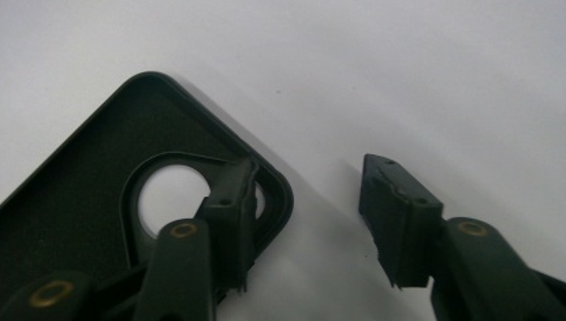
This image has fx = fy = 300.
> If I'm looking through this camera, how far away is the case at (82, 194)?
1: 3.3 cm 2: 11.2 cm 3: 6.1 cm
2
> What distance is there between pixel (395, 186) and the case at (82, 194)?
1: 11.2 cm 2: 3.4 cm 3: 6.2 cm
1
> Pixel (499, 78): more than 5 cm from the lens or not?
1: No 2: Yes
2
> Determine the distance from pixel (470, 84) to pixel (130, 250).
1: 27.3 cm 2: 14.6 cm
2
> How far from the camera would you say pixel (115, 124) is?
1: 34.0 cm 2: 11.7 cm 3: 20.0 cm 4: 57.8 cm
2
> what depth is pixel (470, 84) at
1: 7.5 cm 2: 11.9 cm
2
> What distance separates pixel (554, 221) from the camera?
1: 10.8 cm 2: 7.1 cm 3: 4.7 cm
1
